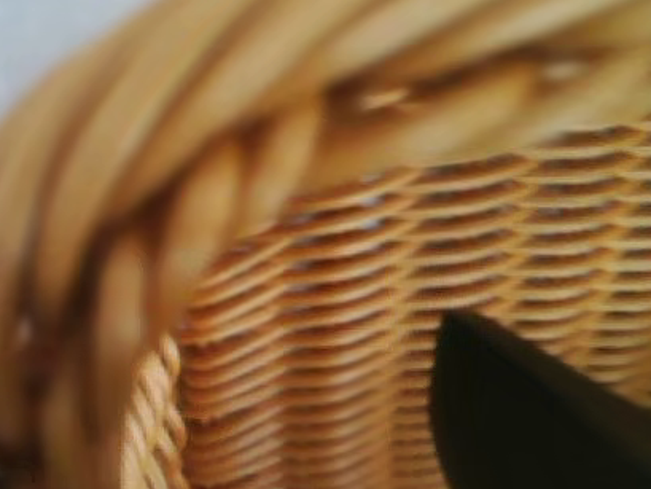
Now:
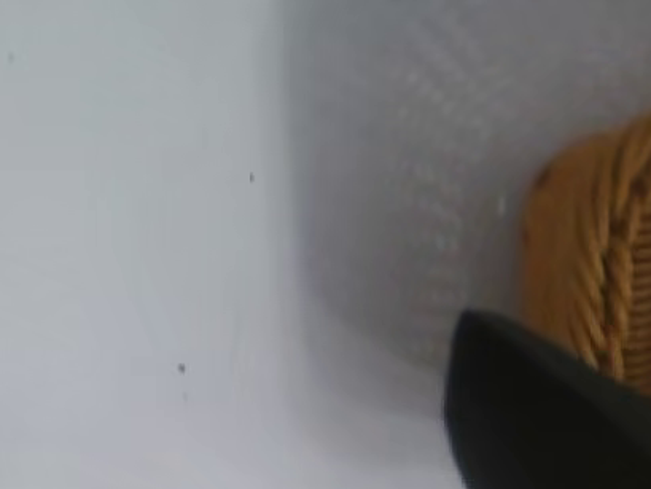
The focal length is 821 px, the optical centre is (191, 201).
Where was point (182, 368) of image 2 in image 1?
out of view
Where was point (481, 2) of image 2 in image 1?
out of view
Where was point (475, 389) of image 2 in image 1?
on the gripper
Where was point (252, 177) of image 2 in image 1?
out of view
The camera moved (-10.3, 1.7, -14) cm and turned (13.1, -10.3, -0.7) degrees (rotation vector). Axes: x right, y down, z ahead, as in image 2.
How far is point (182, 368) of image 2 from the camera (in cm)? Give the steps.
In image 1: out of view, so can't triangulate
Depth: about 31.0 cm
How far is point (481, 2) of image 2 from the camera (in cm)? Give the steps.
In image 1: out of view, so can't triangulate
Depth: about 28.6 cm
